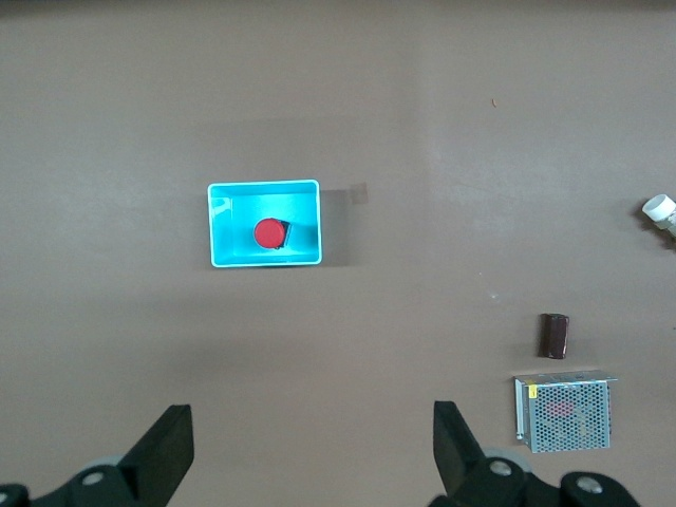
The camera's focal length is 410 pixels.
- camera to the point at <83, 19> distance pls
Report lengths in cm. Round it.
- That's 59 cm.
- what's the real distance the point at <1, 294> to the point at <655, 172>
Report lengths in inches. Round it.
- approx 39 in
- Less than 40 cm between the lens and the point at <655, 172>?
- No
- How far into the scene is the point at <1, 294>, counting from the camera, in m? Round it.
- Looks like 0.61 m.
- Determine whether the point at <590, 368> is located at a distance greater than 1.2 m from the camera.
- No
